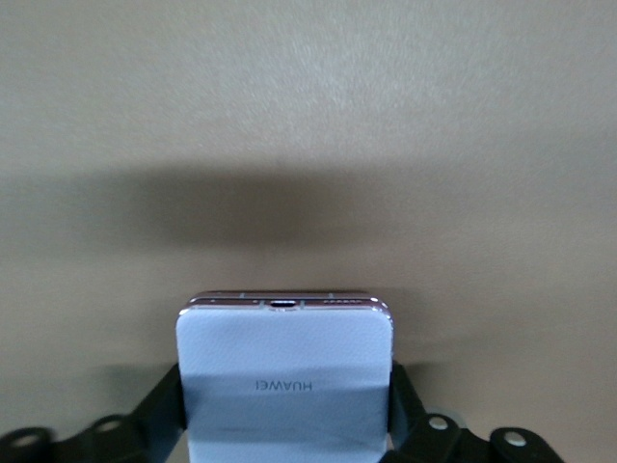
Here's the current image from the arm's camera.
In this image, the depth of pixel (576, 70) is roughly 5 in.
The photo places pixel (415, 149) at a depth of 5 in.
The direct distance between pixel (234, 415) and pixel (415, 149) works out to 4 in.
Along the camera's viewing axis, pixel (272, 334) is 5 in out.
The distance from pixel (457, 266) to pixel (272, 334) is 3 in.
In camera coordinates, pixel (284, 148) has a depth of 5 in.
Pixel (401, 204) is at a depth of 5 in.
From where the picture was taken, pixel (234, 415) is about 5 in away.
